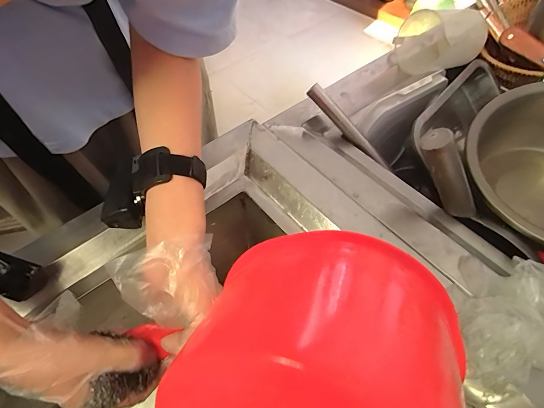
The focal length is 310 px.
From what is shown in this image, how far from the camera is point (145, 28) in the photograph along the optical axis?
0.883 feet

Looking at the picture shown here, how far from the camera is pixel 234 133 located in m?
0.424

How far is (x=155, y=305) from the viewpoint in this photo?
0.231 metres

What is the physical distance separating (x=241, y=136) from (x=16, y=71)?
0.812 feet

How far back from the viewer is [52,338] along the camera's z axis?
230mm

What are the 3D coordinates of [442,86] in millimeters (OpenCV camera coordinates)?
(300, -207, 545)

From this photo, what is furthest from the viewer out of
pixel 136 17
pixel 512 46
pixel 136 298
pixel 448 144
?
pixel 512 46

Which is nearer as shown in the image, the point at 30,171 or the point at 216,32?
the point at 216,32

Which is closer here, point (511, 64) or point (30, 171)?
point (30, 171)

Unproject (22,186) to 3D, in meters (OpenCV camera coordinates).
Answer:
(-0.338, -0.024, 0.411)

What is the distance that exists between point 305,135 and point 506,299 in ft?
0.978

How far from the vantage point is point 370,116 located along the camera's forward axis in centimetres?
45.2

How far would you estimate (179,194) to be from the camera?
0.849 feet

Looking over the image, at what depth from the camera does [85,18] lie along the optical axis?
0.306 m

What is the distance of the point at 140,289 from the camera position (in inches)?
9.07

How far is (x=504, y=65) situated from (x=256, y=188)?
1.603 ft

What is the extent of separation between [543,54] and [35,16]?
0.682 m

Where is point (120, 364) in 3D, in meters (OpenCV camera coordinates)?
(-0.121, 0.129, 0.244)

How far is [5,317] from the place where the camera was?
232mm

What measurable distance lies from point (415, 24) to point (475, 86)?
6.13 inches

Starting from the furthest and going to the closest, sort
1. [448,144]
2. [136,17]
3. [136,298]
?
[448,144] > [136,17] > [136,298]

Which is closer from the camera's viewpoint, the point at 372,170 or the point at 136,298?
the point at 136,298

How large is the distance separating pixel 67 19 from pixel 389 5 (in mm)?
2423
